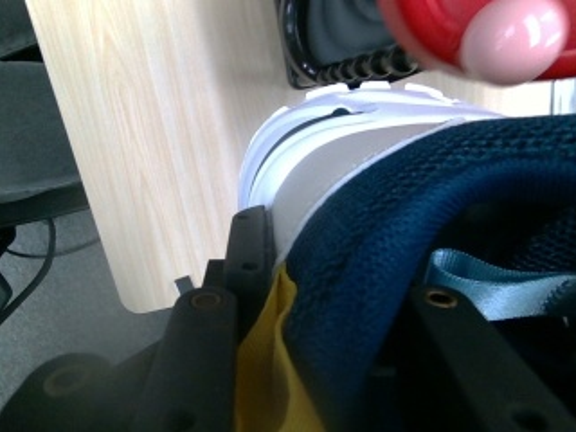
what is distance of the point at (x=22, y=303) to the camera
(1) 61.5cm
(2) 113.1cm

2

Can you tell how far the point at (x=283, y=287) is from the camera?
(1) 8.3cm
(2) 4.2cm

1

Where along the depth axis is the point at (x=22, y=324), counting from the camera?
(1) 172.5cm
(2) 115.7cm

2

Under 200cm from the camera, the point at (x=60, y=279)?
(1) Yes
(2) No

1

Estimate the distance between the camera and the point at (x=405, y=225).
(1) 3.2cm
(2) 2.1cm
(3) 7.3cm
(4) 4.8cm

3

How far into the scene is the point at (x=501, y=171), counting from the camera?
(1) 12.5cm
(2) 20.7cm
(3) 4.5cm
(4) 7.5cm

4

